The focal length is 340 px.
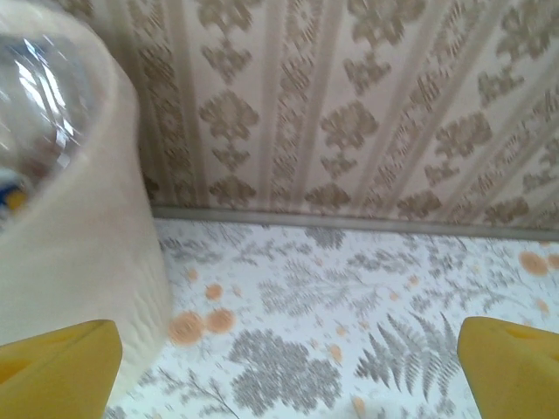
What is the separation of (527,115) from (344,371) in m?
0.360

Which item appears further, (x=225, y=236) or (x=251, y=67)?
(x=225, y=236)

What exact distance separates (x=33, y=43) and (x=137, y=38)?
86 millimetres

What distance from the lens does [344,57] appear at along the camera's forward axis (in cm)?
33.4

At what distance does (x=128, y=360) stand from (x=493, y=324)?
0.334 metres

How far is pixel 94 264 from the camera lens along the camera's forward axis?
0.599 ft

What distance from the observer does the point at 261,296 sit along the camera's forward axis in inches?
17.13

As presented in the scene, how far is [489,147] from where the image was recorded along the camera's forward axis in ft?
1.391

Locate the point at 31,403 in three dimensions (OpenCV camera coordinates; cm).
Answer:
(-4.7, 3.7, 6.4)

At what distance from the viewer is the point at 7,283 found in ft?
0.456

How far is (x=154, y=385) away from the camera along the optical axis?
0.365 m

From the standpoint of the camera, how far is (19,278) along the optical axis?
0.142 metres

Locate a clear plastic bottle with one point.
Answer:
[39, 96]

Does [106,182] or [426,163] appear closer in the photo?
[106,182]

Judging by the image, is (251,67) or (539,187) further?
(539,187)

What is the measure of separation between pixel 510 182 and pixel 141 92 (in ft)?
1.620

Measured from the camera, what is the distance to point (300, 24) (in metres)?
0.310

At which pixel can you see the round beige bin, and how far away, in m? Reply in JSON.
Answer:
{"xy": [96, 279], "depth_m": 0.189}

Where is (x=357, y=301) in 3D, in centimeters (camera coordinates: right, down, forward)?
(9.8, 11.9, 44.1)
